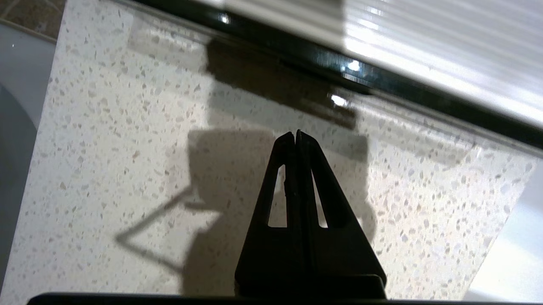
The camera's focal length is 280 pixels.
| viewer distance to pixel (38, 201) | 20 centimeters. |
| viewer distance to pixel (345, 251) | 8 centimeters. |
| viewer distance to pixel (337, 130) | 18 centimeters. |
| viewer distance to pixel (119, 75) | 18 centimeters. |
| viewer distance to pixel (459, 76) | 11 centimeters. |
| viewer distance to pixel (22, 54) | 42 centimeters. |
